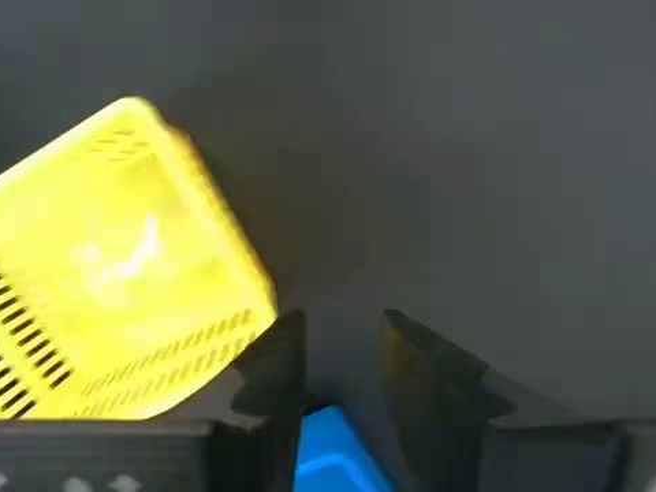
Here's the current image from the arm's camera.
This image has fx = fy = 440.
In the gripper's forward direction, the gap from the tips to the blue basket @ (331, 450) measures 7.7 cm.
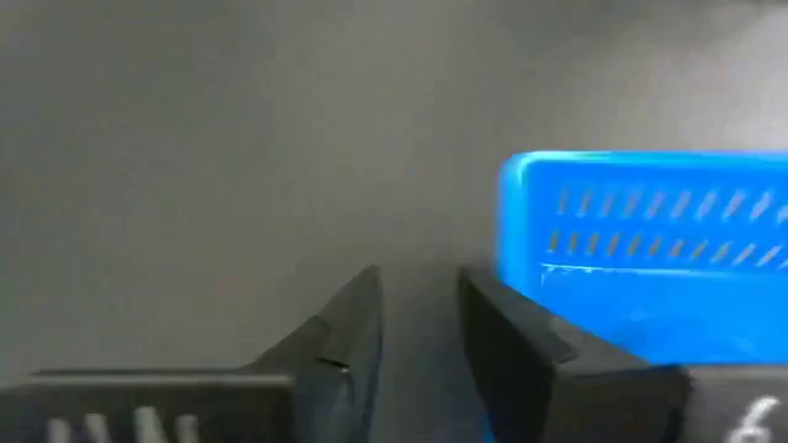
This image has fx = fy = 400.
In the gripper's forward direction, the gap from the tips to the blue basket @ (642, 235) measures 2.5 cm.
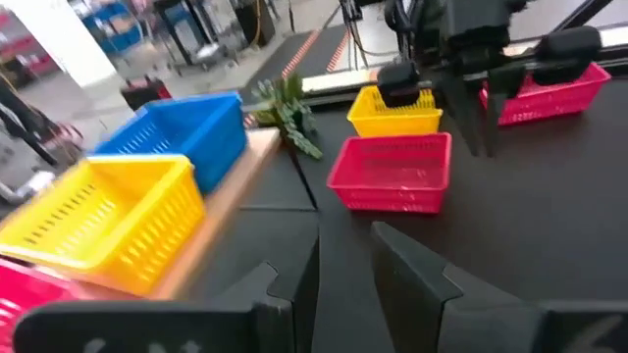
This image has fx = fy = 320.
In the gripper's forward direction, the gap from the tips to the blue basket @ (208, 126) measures 21.8 cm.
